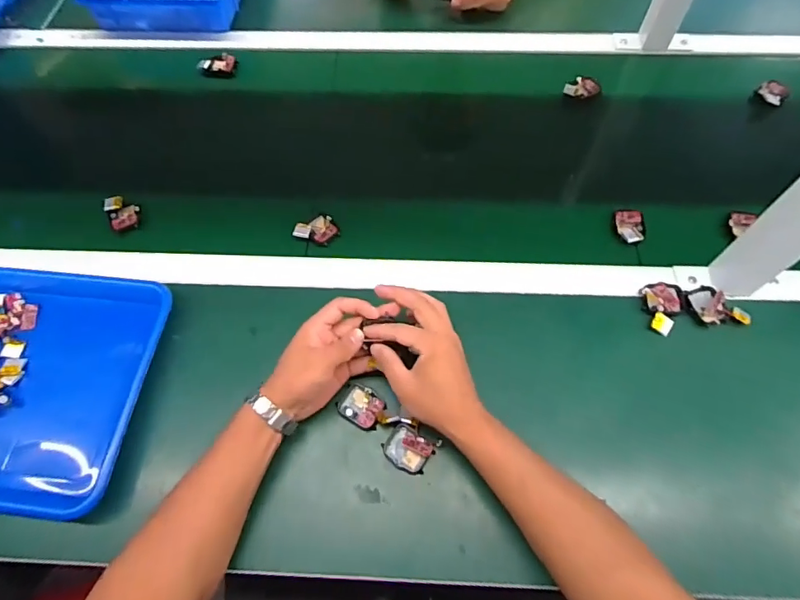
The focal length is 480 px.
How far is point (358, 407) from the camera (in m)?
0.502
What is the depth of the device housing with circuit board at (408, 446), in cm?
48.6
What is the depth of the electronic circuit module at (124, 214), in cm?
63.2
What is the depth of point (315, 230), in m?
0.600
